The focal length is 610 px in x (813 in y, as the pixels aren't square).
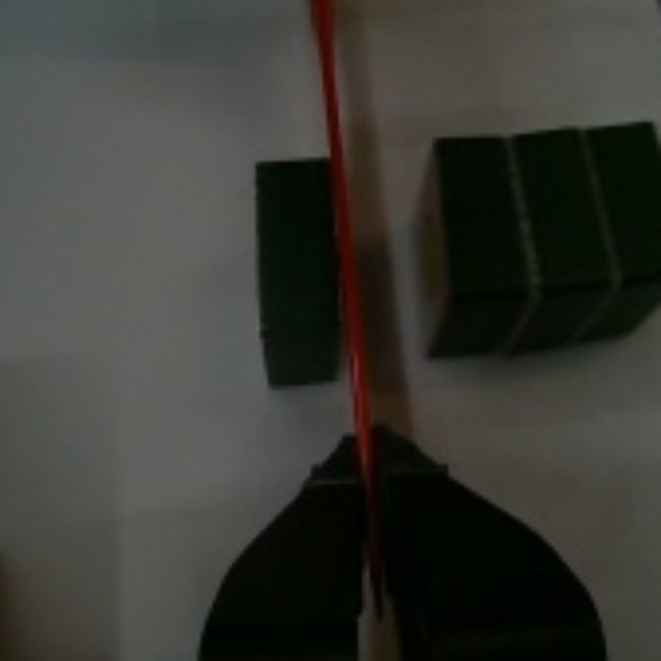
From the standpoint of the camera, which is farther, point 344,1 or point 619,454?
point 344,1

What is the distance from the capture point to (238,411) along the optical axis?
16.4cm

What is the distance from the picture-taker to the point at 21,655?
5.75 inches

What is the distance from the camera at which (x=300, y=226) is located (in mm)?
139

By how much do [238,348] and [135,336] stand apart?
0.030 metres

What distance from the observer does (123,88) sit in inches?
7.54

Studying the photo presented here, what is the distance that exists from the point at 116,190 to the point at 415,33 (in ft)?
0.331

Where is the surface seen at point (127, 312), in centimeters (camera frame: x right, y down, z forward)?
(-5.8, -0.4, 17.4)

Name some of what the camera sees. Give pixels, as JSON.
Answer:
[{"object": "red knife", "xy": [344, 238]}]

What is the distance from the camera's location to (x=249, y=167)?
18.3 cm

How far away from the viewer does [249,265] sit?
0.174 m

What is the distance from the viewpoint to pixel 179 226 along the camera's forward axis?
0.179 m

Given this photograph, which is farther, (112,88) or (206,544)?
(112,88)

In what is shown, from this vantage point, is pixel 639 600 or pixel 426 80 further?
pixel 426 80

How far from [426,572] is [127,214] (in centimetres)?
13.2

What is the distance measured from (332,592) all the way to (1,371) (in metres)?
0.129

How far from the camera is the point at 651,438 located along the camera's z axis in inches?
6.42

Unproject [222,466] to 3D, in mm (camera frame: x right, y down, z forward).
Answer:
(-29, 27, 160)
